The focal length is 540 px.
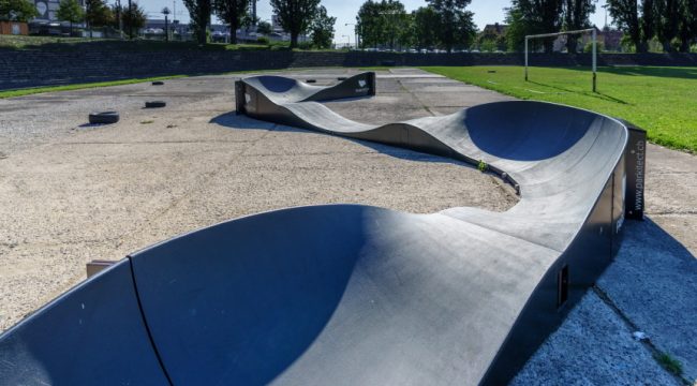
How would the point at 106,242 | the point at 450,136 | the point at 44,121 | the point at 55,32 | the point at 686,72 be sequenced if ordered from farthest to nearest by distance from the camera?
the point at 55,32 → the point at 686,72 → the point at 44,121 → the point at 450,136 → the point at 106,242

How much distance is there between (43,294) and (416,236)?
2.42m

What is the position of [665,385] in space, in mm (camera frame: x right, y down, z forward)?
(1429, 868, 2453)

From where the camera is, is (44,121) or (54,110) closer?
(44,121)

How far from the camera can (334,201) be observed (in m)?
5.52

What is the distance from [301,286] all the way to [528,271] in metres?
1.12

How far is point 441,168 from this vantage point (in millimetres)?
7078

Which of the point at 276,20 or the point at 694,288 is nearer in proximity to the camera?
the point at 694,288

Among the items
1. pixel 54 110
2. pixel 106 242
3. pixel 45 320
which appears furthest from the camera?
pixel 54 110

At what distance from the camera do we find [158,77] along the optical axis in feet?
110

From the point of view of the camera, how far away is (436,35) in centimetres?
6975

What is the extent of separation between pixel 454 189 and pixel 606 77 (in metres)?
25.9

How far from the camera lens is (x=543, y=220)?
3738mm

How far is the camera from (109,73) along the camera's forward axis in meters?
38.0

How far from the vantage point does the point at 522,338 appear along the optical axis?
2.27 m

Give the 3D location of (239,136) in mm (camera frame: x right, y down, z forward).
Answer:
(-2013, -1041, 10062)

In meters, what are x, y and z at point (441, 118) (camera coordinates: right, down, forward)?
(1.46, -1.17, 8.58)

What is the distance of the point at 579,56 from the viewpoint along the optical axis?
5559 cm

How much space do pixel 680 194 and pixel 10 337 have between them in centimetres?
582

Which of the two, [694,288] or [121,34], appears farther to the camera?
[121,34]

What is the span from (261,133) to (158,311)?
8.35m

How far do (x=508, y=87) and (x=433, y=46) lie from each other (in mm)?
55871

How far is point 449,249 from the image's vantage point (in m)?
3.00
